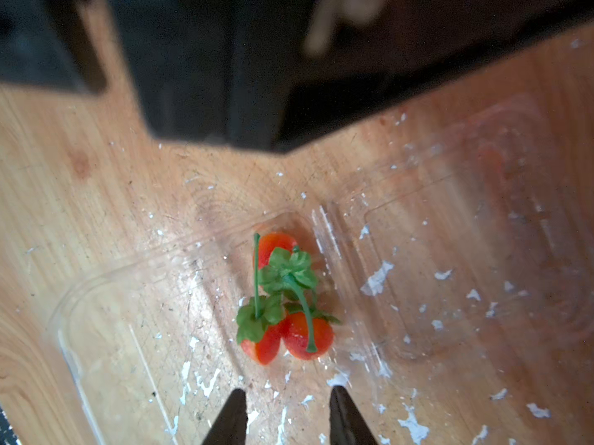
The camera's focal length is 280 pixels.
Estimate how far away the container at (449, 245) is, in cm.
14.9
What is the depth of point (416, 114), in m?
0.141
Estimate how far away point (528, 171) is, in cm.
13.8
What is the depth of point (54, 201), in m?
0.159
